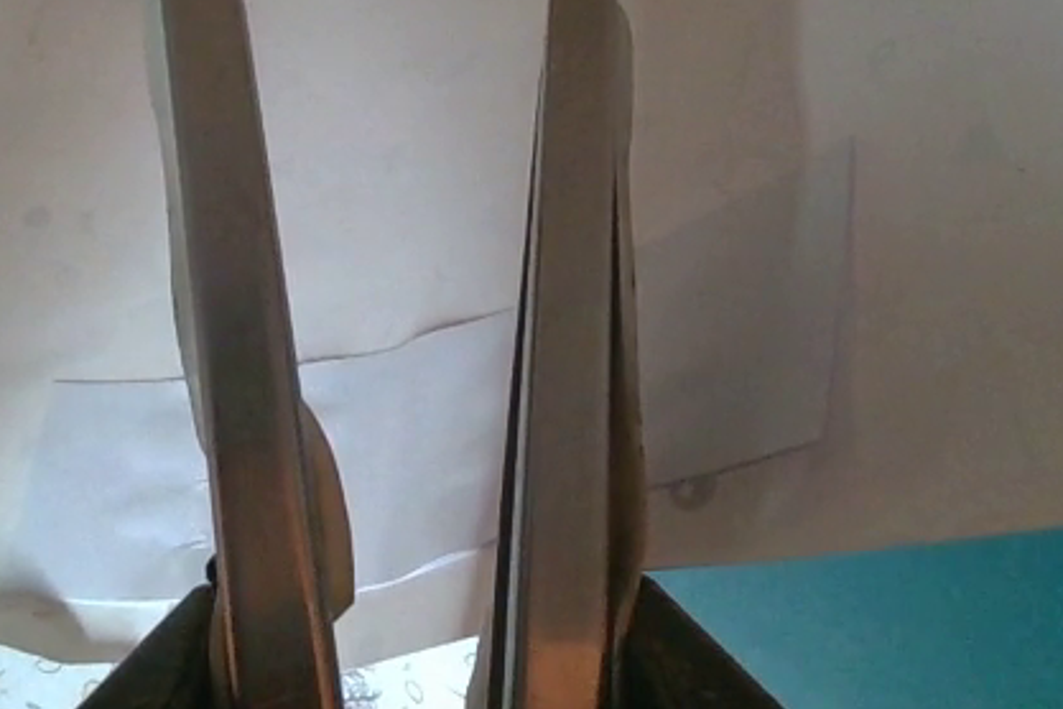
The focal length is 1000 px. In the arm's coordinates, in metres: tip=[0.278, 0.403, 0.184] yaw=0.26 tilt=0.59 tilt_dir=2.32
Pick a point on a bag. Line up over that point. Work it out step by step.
Bag: pixel (855, 57)
Going straight down, the gripper lands at: (419, 627)
Offset right in the picture ≈ 0.059 m
Offset up in the picture ≈ 0.090 m
Picture right, in the arm's axes = (cos(yaw), sin(yaw)) = (cos(0.26), sin(0.26)) = (0.966, 0.257)
Picture up, in the arm's axes = (-sin(yaw), cos(yaw)) = (-0.257, 0.966)
Move = offset right × picture right + offset up × picture up = 0.059 × (0.966, 0.257) + 0.090 × (-0.257, 0.966) = (0.034, 0.102) m
Target = tip + move = (0.278, 0.403) + (0.034, 0.102) = (0.312, 0.505) m
Length of the move = √(0.034² + 0.102²) = 0.108 m
Lined up before the move (within 0.02 m)? 0.108 ≥ 0.02, so no
